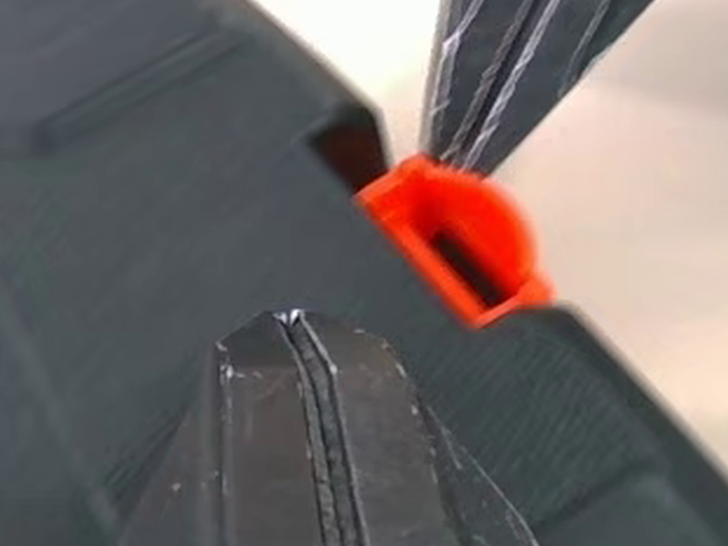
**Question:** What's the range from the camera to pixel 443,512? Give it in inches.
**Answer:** Approximately 2.6 inches.

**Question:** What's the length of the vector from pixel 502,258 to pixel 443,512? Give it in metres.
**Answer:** Approximately 0.056 metres.

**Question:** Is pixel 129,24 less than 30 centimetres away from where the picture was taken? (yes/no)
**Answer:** Yes.

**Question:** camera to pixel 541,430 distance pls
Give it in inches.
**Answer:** Approximately 4.0 inches.

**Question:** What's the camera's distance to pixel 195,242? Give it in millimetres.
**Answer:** Approximately 114 millimetres.

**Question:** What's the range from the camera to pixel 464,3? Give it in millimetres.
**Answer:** Approximately 126 millimetres.

